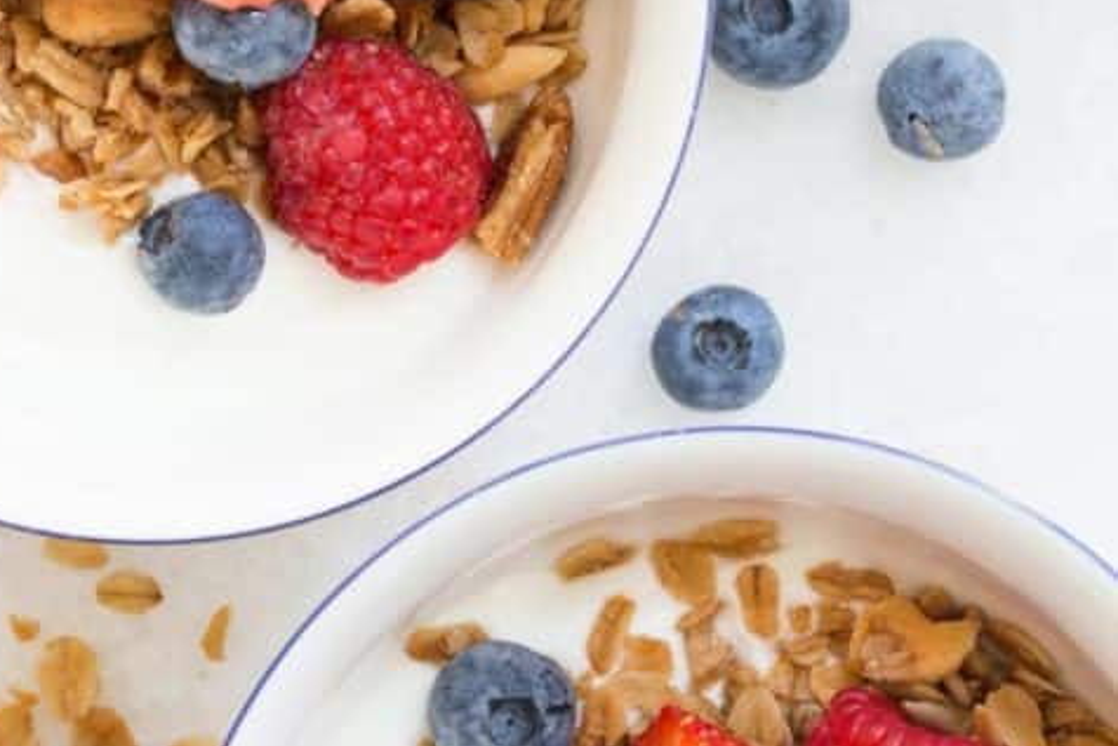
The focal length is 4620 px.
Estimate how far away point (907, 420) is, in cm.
59.2
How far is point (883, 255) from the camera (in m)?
0.593
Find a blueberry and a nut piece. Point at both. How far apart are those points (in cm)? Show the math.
Blueberry: at (502, 714), depth: about 55.9 cm
Nut piece: at (528, 177), depth: about 55.7 cm
Gap across the image: about 6.5 cm
Depth gap = 55.9 - 55.7 = 0.2 cm
Distance = sqrt(gap across the image^2 + depth gap^2) = sqrt(6.5^2 + 0.2^2) = 6.5 cm
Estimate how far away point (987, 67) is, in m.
0.584
